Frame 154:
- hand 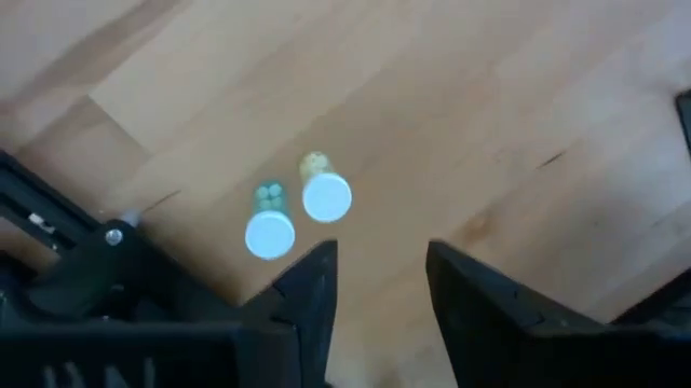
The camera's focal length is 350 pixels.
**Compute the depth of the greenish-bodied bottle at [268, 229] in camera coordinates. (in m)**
0.191 m.

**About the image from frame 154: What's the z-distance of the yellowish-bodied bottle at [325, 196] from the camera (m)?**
0.180 m.

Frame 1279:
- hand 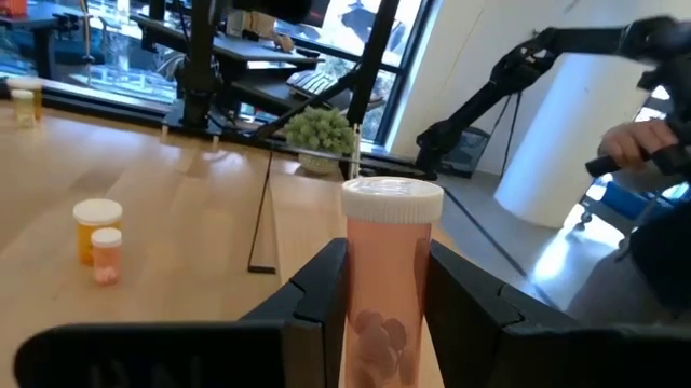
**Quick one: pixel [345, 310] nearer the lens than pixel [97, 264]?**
Yes.

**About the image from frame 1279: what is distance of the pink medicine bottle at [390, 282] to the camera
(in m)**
0.094 m.

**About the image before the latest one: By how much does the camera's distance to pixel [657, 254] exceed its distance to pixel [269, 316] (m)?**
0.287 m.

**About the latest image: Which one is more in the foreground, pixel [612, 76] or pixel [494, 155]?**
Pixel [612, 76].

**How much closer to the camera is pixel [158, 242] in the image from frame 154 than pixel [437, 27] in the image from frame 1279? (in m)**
2.388 m.

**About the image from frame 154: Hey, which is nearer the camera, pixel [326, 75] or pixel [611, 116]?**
Pixel [326, 75].

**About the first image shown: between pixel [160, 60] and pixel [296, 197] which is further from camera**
Pixel [296, 197].

